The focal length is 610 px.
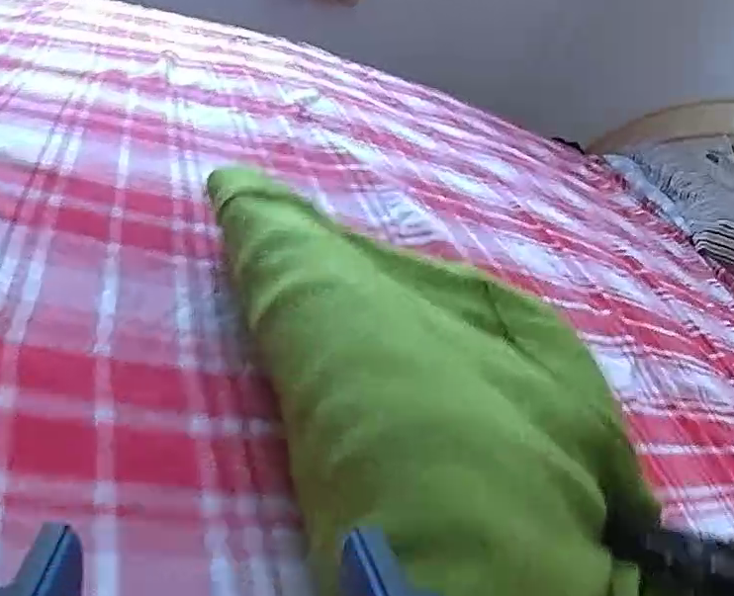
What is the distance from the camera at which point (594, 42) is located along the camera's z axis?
223.3 centimetres

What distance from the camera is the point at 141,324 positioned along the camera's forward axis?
27.4 centimetres

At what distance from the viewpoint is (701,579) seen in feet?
0.614

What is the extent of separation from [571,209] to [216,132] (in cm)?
59.6

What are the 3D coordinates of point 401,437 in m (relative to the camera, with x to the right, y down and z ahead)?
(0.013, 0.048, 0.207)

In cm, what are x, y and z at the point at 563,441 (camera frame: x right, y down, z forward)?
(9.2, 6.1, 26.1)

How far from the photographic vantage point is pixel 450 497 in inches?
7.54

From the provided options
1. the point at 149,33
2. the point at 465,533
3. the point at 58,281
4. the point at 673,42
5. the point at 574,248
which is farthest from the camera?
the point at 673,42

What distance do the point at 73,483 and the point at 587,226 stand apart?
2.695 ft

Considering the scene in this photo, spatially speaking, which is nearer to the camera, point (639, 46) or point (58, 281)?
point (58, 281)

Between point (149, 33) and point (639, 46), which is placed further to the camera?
point (639, 46)

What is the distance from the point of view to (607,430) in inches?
10.90

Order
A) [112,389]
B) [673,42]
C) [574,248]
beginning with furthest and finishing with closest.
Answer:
[673,42], [574,248], [112,389]

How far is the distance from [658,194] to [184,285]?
1451 mm

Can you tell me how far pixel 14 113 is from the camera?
412mm

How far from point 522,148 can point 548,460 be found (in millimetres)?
1088

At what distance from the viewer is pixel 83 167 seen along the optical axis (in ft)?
1.250

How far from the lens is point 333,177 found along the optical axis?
55.8 centimetres

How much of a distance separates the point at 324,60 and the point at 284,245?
40.05 inches

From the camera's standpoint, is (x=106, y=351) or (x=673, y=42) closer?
(x=106, y=351)

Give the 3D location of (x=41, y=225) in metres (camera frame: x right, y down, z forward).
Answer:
(-0.179, -0.045, 0.302)

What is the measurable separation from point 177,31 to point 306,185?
68.0cm

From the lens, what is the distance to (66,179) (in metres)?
0.357
